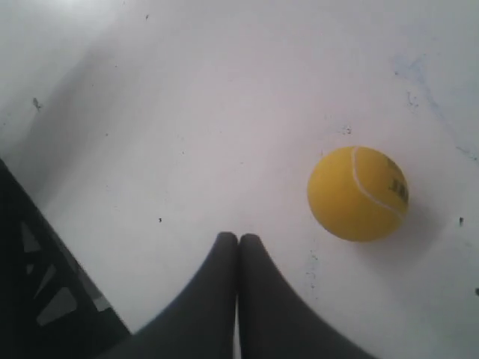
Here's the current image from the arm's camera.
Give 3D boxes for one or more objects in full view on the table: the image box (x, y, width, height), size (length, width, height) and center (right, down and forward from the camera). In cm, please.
- yellow tennis ball: [308, 147, 101, 95], [5.5, 5.4, 6.2], [7.4, 1.2, 23.4] cm

